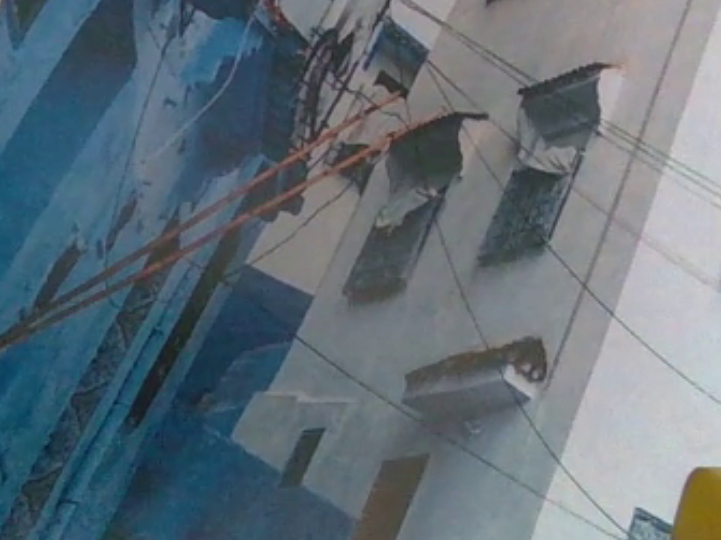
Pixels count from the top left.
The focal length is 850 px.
Which of the surface at column 524, row 459 and the surface at column 229, row 76 is the camera farther from? Answer: surface at column 524, row 459
Distance, the surface at column 341, row 237 to the surface at column 433, row 504? Answer in inches. Number only. Answer: 1.7
Judging from the image, how far is the surface at column 300, row 257 from the surface at column 229, row 76? Answer in inches. Number only. Answer: 1.0
